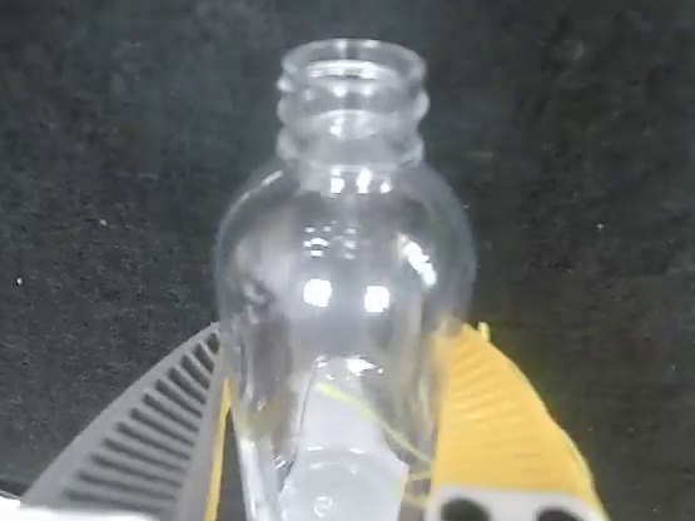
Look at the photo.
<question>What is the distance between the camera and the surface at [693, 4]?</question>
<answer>approx. 7.9 cm</answer>
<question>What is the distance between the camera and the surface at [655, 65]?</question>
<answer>approx. 8.5 cm</answer>
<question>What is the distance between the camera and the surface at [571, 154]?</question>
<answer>approx. 9.5 cm</answer>
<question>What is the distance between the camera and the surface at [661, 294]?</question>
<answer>approx. 11.1 cm</answer>
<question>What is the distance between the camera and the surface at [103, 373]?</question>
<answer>approx. 14.7 cm</answer>
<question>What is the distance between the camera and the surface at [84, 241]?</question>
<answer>approx. 11.8 cm</answer>
